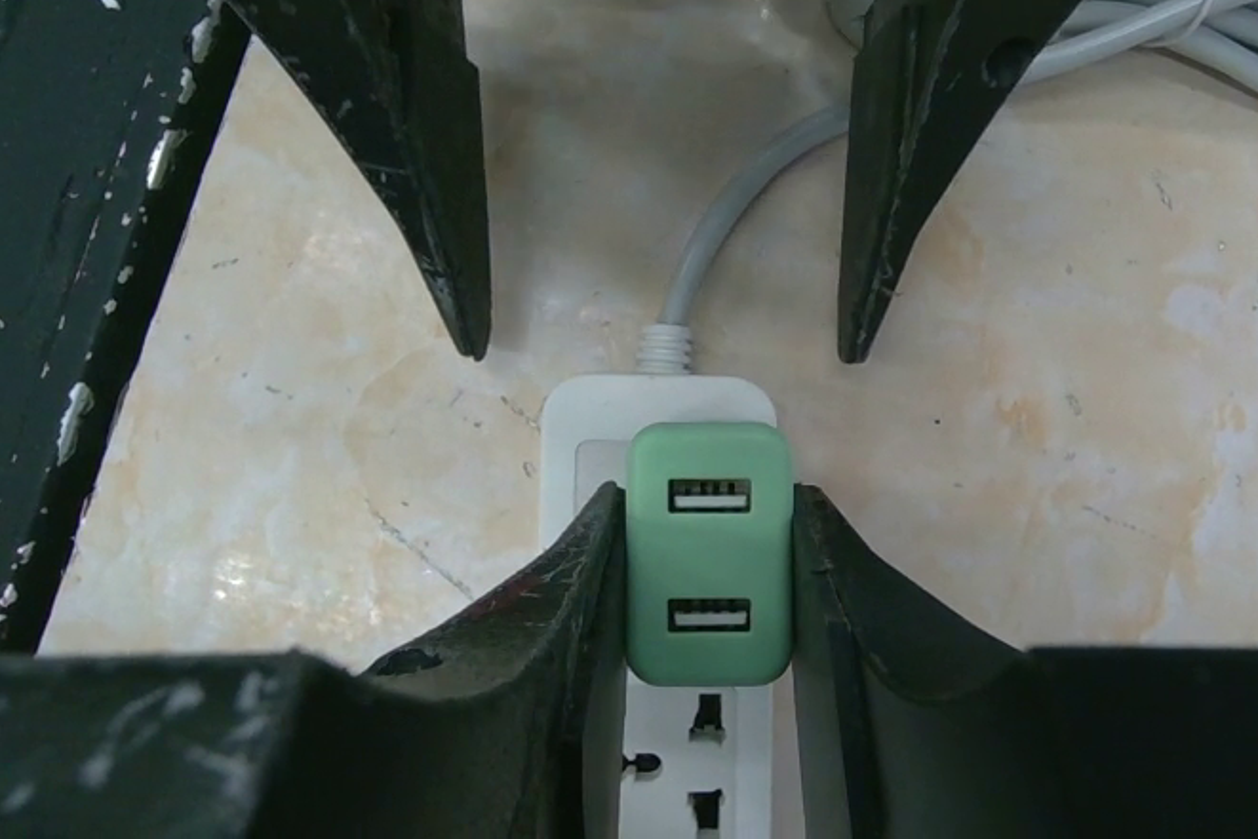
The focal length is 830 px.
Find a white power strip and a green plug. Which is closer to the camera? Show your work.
White power strip: pixel (598, 409), depth ≈ 17.0 cm
Green plug: pixel (710, 468), depth ≈ 12.5 cm
Compare the depths: 12.5 < 17.0
Answer: green plug
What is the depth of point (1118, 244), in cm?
21.4
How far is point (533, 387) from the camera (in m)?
0.198
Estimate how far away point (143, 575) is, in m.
0.187
